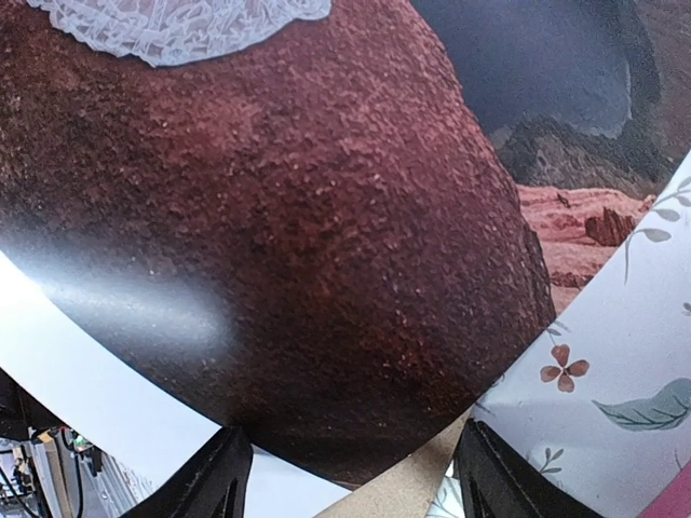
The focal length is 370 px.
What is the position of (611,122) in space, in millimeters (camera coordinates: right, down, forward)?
(70, -36, 76)

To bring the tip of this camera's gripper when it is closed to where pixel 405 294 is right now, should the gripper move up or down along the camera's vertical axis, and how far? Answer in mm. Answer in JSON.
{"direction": "up", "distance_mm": 43}

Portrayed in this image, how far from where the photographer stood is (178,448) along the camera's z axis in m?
0.103

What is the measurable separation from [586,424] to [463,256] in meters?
0.058

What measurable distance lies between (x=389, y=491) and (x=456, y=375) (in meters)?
0.052

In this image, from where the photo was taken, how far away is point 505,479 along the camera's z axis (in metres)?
0.066

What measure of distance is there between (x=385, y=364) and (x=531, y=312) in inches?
1.64

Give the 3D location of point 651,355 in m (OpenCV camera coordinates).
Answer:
(0.076, 0.025, 0.068)

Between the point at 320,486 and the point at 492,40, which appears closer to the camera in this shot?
the point at 492,40

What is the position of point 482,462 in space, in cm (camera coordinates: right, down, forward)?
(3.5, 5.3, 8.1)

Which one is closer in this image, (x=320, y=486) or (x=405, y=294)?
(x=405, y=294)

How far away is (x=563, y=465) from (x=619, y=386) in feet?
0.088

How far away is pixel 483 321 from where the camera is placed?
91 mm

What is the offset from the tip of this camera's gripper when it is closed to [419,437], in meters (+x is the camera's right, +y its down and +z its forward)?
(0.021, 0.003, 0.009)

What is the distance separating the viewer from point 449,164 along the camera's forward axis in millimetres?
86

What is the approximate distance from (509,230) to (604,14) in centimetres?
7.2

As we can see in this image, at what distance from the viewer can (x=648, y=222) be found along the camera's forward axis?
7.1 centimetres

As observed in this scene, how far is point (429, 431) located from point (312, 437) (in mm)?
36

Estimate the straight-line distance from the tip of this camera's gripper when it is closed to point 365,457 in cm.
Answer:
2.1

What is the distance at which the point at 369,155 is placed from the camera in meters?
0.088

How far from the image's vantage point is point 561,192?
0.084m

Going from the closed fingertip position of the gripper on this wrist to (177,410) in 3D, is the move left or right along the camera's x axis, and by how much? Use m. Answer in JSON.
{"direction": "left", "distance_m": 0.057}

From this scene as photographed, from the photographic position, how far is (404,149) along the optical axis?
0.086 meters

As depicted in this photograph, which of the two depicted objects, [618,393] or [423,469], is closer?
[618,393]

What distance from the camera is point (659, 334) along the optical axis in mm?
68
